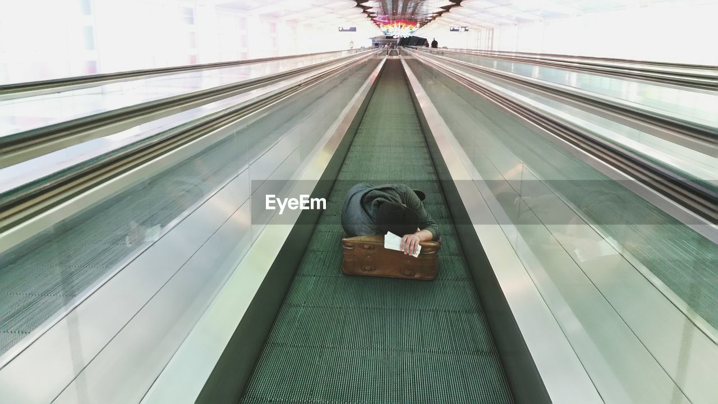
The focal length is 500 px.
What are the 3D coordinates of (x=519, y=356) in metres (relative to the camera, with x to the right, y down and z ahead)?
(0.74, 0.71, 2.30)

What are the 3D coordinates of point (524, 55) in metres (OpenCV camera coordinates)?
(4.31, -3.81, 13.01)

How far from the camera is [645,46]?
815 cm

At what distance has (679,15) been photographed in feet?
20.6

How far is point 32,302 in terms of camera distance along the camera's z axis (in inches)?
47.8

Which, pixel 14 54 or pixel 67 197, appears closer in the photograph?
pixel 67 197

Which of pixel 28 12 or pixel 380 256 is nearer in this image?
pixel 380 256

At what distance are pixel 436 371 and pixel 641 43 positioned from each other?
7877mm

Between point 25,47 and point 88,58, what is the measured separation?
216 centimetres

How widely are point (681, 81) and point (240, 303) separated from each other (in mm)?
3646

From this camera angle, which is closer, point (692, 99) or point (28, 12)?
point (692, 99)

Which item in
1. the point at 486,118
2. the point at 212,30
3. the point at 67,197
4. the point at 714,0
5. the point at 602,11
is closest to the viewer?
the point at 67,197

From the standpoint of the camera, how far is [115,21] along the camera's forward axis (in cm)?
1459

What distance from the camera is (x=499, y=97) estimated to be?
13.5 ft

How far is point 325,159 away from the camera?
5438 mm

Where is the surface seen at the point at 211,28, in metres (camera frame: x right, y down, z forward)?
(-5.99, -7.06, 20.28)

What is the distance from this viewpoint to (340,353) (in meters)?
2.73

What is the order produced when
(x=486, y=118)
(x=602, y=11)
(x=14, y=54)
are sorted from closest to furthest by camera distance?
(x=486, y=118) → (x=602, y=11) → (x=14, y=54)

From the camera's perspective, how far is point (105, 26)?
46.2ft

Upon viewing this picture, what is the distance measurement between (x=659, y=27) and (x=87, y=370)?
819 centimetres

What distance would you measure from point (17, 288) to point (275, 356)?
1703 millimetres

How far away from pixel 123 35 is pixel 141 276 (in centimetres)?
1509

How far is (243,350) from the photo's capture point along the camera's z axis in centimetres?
241
